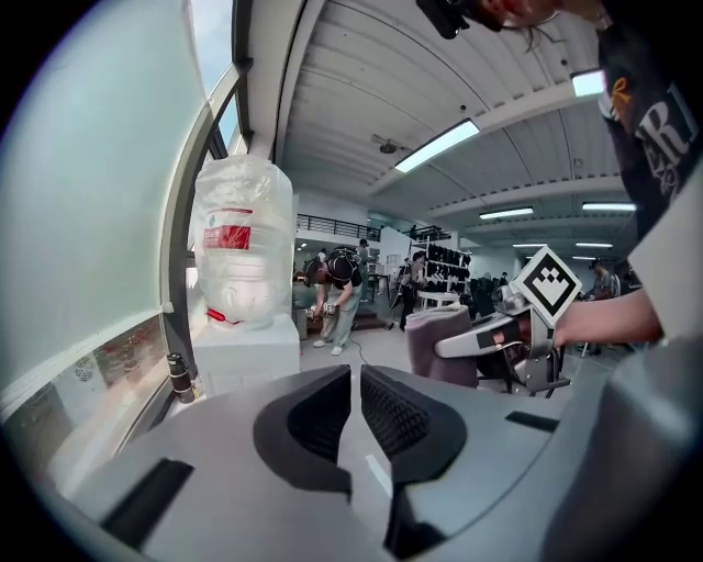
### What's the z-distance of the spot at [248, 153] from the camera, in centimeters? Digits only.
136.8

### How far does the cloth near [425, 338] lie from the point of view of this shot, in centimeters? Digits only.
19.5

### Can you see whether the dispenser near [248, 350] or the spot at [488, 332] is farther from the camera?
dispenser near [248, 350]

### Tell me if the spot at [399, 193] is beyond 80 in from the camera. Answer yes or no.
Yes.

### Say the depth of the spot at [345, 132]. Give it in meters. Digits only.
1.712

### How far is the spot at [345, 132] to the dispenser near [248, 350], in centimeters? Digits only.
253.2

